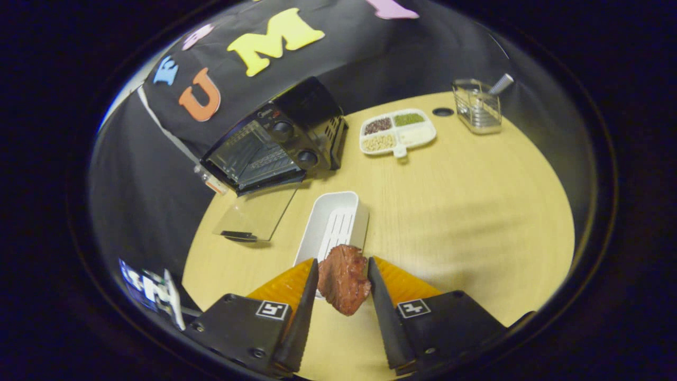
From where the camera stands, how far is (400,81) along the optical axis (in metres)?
0.44

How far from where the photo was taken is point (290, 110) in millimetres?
234

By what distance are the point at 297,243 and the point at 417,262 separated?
0.19 metres

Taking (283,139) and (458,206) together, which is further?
(283,139)

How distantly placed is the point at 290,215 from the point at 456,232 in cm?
29.3

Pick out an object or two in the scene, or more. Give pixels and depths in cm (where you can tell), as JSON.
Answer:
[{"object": "white tray", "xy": [335, 225], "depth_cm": 25.4}, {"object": "wire rack", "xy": [477, 106]}, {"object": "square coded marker", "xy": [272, 310], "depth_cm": 5.8}, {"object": "black toaster oven", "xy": [275, 139], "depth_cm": 26.3}, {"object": "wooden bench", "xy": [476, 211], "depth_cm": 17.6}]

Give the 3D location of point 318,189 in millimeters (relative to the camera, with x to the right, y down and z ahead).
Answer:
(-50, -10, 347)

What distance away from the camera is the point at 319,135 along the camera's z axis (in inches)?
11.85

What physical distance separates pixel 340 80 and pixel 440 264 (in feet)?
2.10

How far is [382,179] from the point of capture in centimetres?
28.9

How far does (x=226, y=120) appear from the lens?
0.60m

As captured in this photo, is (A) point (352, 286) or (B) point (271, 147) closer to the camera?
(A) point (352, 286)

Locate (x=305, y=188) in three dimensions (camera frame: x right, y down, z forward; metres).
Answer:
(-0.082, -0.013, 0.368)

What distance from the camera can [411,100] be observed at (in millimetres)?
426

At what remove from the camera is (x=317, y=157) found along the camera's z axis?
0.987 feet

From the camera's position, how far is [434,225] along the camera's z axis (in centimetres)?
19.6

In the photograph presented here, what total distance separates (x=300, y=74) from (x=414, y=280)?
699mm

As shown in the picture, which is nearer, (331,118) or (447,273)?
(447,273)
